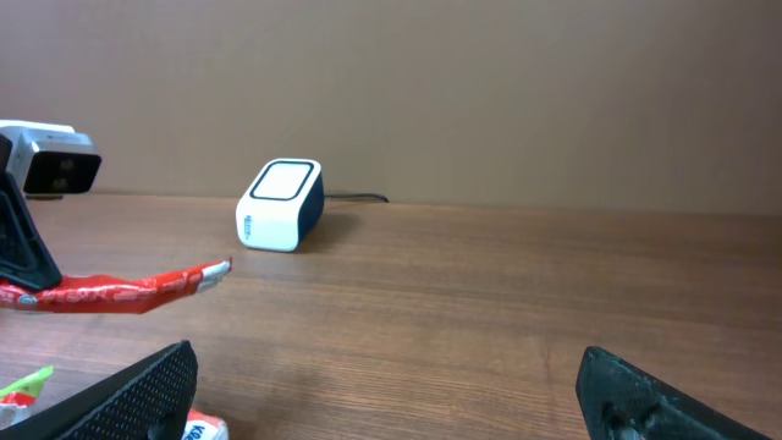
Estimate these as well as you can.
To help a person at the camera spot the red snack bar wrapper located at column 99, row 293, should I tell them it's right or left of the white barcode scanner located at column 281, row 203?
Left
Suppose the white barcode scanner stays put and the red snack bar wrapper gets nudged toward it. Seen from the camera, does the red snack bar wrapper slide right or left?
Right
